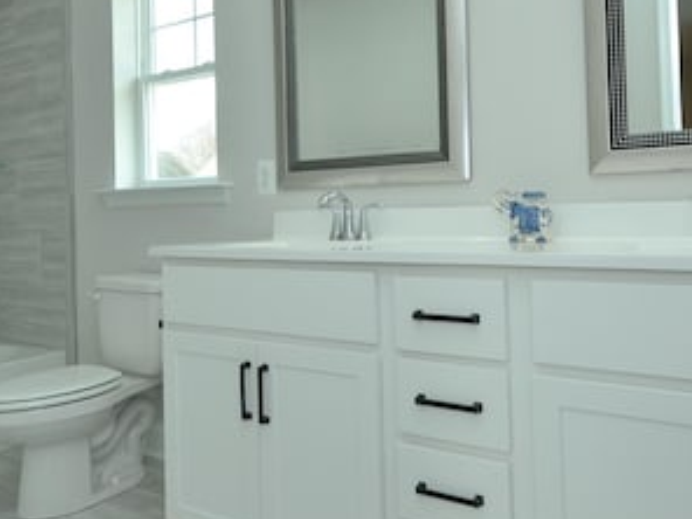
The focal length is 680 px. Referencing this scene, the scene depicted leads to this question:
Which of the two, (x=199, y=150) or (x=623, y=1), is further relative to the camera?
(x=199, y=150)

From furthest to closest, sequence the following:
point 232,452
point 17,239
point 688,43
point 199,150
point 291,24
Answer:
point 17,239 → point 199,150 → point 291,24 → point 232,452 → point 688,43

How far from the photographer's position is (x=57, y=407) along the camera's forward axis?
2316mm

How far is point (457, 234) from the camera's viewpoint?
1.96m

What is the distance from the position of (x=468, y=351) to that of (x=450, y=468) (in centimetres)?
26

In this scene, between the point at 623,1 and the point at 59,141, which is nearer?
the point at 623,1

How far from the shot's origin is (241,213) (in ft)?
8.20

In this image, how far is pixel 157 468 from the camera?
2.85 metres

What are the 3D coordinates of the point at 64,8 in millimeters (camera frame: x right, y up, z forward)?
(-1285, 1155, 3056)

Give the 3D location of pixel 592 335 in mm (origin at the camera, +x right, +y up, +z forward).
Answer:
(467, -139, 1300)

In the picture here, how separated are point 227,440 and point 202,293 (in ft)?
1.32

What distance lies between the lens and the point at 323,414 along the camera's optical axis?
1.70m

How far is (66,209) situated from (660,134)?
2.55 m

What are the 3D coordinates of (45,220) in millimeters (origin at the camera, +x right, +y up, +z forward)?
(-1410, 194, 3261)

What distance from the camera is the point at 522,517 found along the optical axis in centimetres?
142

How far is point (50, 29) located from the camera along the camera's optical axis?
314cm

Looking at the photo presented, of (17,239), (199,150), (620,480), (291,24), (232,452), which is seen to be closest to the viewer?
(620,480)

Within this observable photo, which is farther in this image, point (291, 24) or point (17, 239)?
point (17, 239)

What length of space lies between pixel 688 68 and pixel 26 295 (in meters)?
3.05

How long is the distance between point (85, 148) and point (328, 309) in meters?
1.89

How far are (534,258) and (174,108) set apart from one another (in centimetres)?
195

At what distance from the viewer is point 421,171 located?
202 centimetres

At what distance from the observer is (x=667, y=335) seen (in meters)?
1.22
